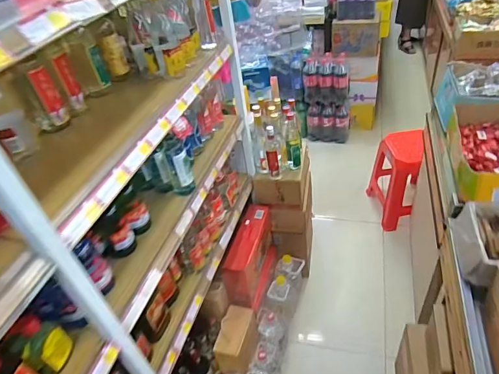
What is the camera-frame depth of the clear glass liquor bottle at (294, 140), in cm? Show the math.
Edge pixels: (293, 111), (293, 169)
True span across the line of sight ≈ 24.2 cm
Span in the image = 169 - 111 = 58 px
Focal length ≈ 370 px
Distance from the camera = focal length * true span / span in the image = 370 * 24.2 / 58 = 154.4 cm
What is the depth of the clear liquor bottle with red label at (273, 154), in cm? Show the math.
Edge pixels: (269, 125), (275, 177)
True span across the line of sight ≈ 21.4 cm
Span in the image = sqrt((275 - 269)^2 + (177 - 125)^2) = 52 px
Distance from the camera = focal length * true span / span in the image = 370 * 21.4 / 52 = 152.3 cm
